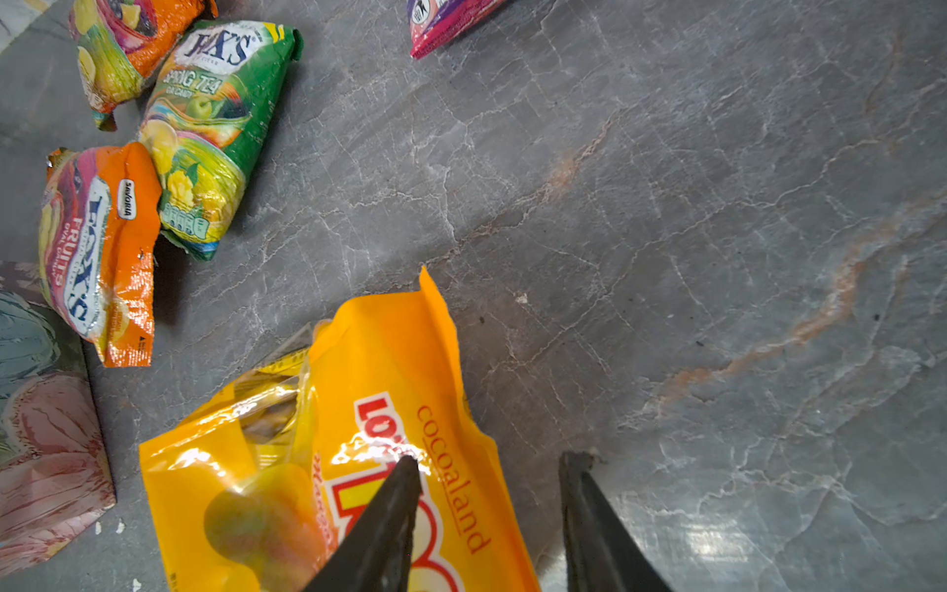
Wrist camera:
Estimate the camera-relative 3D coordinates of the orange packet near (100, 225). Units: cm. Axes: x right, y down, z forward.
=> (-24.0, -3.6, 20.9)
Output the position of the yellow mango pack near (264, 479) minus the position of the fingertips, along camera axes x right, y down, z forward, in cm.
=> (-9.0, 2.3, 4.2)
